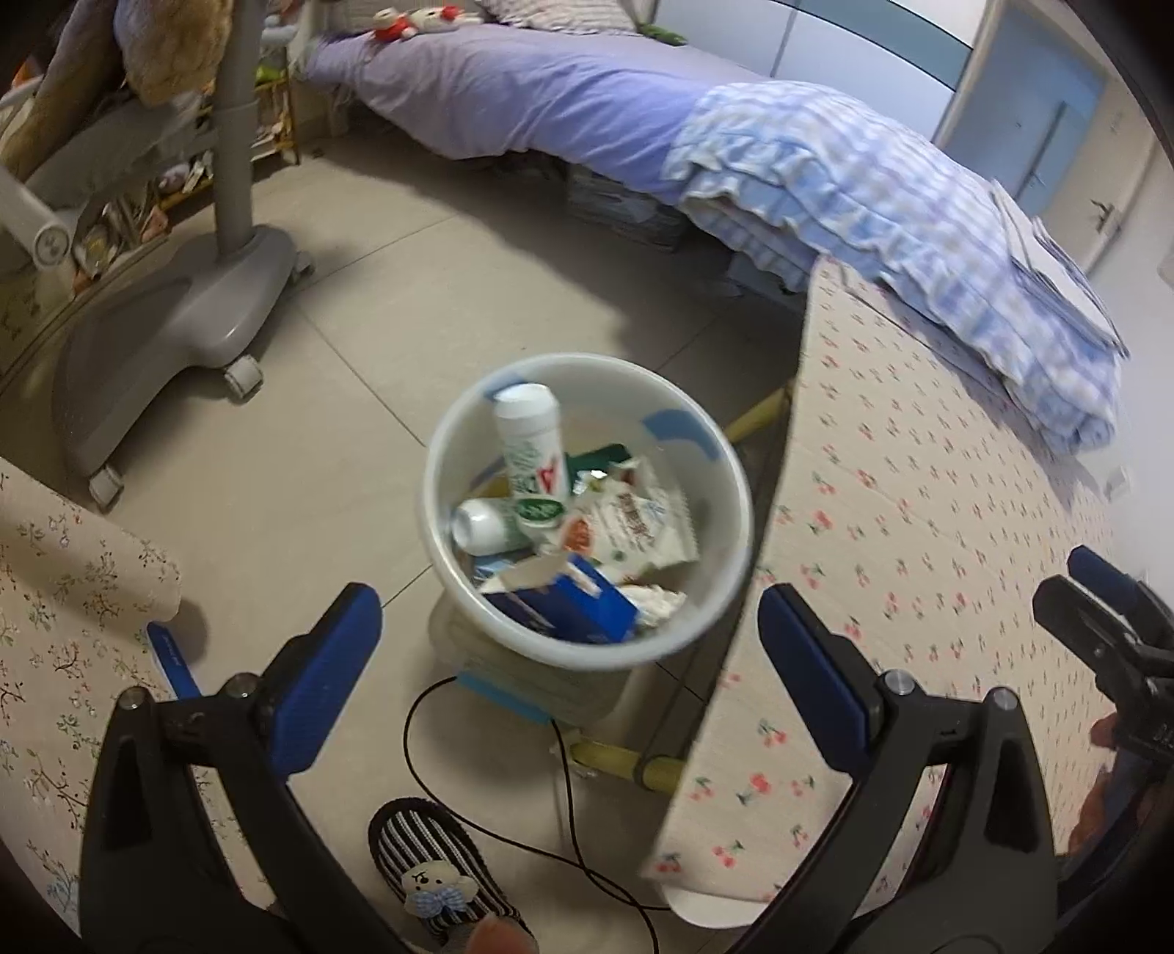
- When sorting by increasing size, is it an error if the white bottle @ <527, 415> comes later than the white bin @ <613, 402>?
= yes
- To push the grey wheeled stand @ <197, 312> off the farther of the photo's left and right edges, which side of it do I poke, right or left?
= left
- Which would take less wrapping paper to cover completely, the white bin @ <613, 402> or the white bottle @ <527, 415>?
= the white bottle
